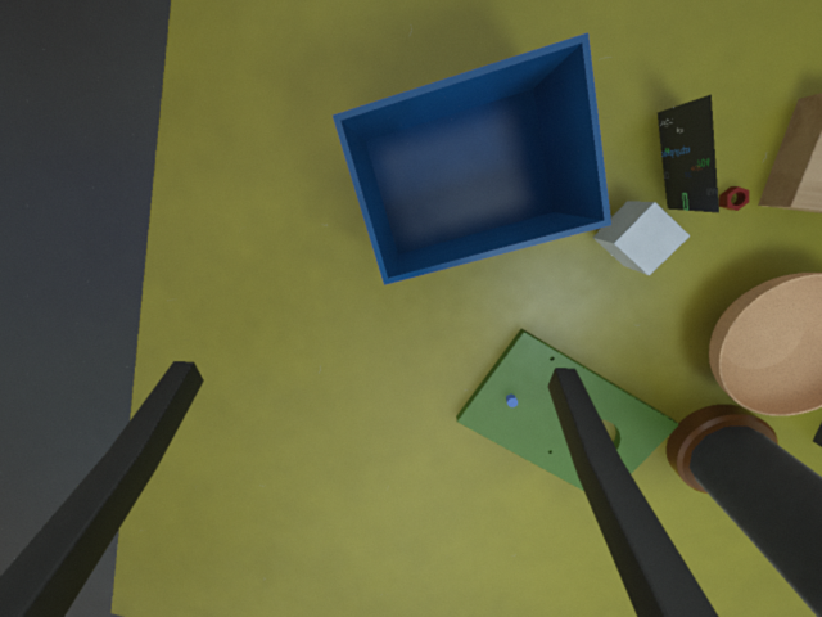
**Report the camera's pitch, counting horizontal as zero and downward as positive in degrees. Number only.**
72

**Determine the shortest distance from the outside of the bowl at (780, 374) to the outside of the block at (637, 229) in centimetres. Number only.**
7

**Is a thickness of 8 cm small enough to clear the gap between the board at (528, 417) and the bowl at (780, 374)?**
no

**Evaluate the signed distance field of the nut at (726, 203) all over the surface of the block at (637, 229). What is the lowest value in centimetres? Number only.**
5

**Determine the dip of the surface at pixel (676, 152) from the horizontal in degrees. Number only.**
90

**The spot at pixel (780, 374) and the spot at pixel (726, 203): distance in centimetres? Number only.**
17

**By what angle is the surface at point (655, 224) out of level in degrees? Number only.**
0

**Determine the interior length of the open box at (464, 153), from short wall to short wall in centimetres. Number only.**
13

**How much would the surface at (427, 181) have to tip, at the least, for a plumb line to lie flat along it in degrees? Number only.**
90

